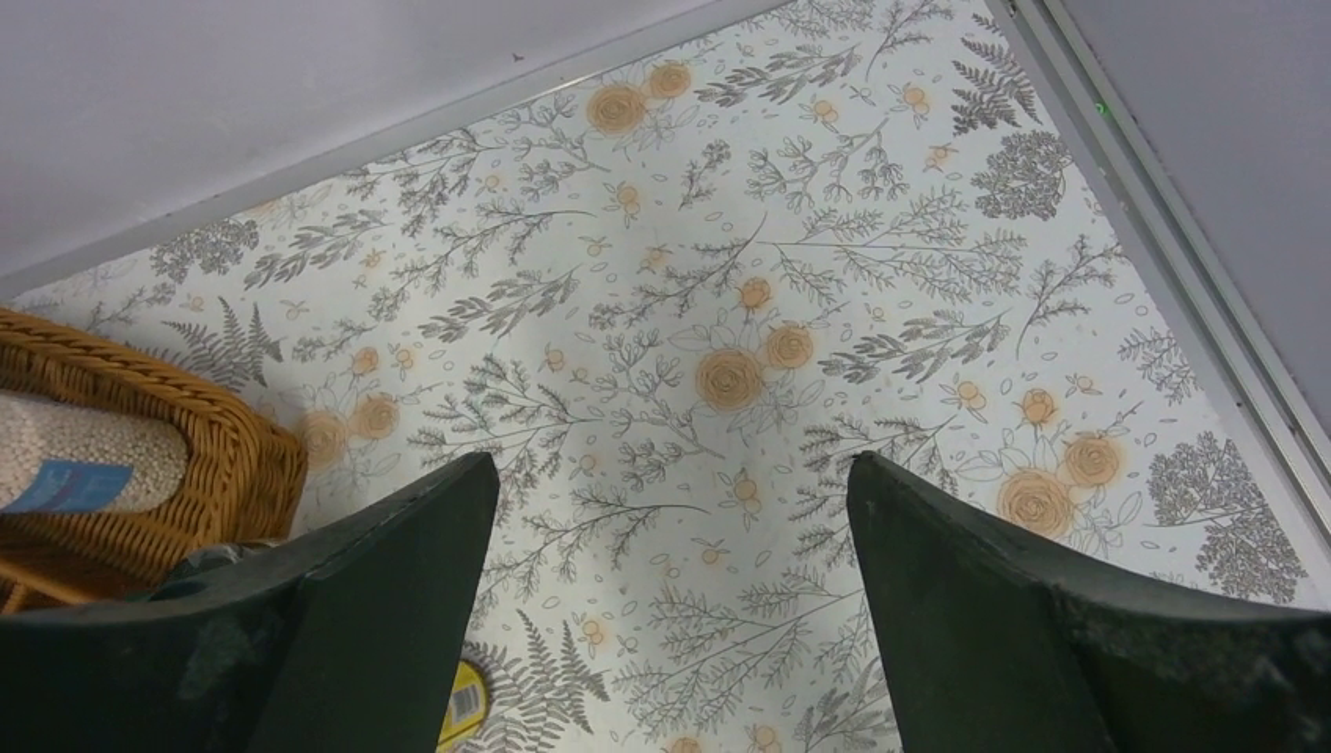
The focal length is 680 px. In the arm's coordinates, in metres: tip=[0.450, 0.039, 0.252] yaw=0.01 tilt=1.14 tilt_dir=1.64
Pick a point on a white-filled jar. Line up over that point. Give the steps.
White-filled jar: pixel (90, 461)
Where the gripper would land: (726, 525)
Offset right in the image ~ -0.334 m
Offset up in the image ~ 0.031 m
Image right, in the arm's axes = (cos(yaw), sin(yaw)) = (cos(0.01), sin(0.01)) = (1.000, 0.010)
Image up, in the arm's axes = (-sin(yaw), cos(yaw)) = (-0.010, 1.000)
Move = offset right * image right + offset up * image up = -0.334 * (1.000, 0.010) + 0.031 * (-0.010, 1.000) = (-0.334, 0.028) m
Goal = tip + move = (0.450, 0.039) + (-0.334, 0.028) = (0.116, 0.067) m
Distance to move = sqrt((-0.334)**2 + 0.028**2) = 0.335 m
Already lined up (within 0.02 m)? 0.335 >= 0.02, so no
